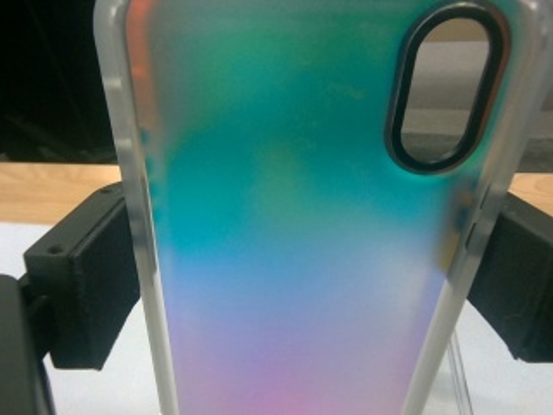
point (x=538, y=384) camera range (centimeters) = 18.4
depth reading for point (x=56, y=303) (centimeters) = 6.7
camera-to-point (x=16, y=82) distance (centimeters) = 119.7
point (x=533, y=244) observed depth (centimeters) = 7.3
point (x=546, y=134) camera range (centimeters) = 138.3
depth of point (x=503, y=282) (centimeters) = 7.9
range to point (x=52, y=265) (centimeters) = 6.4
